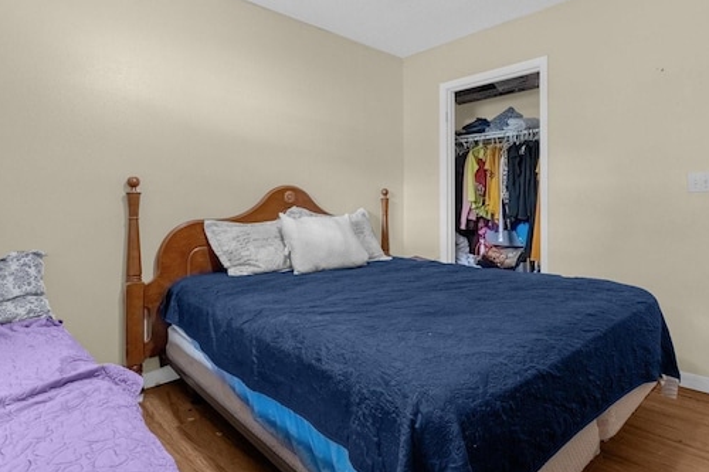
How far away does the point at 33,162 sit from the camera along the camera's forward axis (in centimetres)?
213

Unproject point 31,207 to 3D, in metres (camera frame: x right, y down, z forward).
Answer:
(-1.57, -0.14, 2.13)

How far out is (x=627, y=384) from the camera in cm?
158

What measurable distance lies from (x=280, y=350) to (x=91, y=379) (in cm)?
53

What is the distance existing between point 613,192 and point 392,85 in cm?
203

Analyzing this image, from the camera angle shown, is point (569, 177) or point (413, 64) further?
point (413, 64)

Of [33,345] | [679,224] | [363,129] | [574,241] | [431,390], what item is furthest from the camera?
[363,129]

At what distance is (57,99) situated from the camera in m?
2.18

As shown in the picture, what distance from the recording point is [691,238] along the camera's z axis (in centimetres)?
243

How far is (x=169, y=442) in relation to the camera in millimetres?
1958

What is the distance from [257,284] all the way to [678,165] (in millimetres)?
2482

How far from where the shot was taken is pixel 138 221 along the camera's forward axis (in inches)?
94.9

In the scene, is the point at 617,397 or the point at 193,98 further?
the point at 193,98

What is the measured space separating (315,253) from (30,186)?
1464mm

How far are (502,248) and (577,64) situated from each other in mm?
1703

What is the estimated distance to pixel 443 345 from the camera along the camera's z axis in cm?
124

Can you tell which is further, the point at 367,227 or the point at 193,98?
the point at 367,227

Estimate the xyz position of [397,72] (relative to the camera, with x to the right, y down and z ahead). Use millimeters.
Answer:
(400, -1503, 3863)

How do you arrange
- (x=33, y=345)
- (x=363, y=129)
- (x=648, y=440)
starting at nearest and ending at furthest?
1. (x=33, y=345)
2. (x=648, y=440)
3. (x=363, y=129)

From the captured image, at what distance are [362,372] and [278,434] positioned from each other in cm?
55

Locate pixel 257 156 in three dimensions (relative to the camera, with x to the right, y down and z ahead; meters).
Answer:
(-0.66, -0.55, 2.95)

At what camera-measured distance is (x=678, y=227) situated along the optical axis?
247 cm

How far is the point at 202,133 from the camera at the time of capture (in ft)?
8.80
